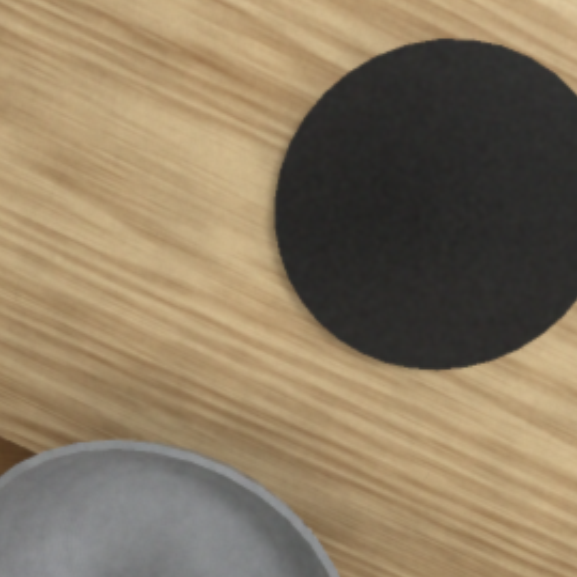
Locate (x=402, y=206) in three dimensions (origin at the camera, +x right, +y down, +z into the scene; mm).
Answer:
(33, -23, 180)

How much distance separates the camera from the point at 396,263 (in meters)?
0.185

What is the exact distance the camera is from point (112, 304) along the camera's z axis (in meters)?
0.208

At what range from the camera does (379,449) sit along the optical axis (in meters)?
0.209

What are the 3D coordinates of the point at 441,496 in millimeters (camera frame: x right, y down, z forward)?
(53, 73, 211)

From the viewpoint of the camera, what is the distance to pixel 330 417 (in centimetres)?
20.8

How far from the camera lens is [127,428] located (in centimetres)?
22.2

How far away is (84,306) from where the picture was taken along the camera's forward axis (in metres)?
0.209

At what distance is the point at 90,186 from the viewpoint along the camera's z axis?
0.645 ft

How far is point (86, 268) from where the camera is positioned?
0.205 m
